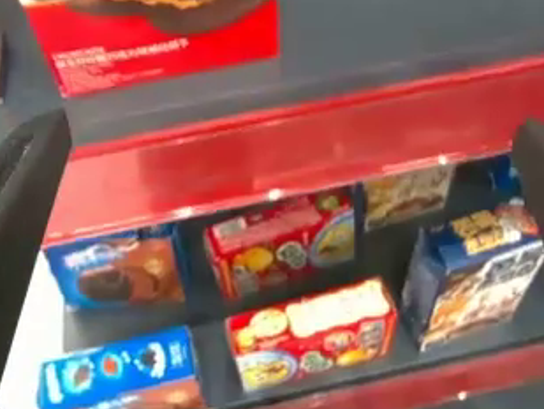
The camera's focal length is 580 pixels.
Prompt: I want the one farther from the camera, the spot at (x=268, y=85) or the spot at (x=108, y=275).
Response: the spot at (x=108, y=275)

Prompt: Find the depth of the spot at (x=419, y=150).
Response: 230mm

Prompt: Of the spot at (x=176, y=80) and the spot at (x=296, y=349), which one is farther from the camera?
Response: the spot at (x=296, y=349)

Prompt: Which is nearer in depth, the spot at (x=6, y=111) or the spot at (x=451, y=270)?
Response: the spot at (x=6, y=111)

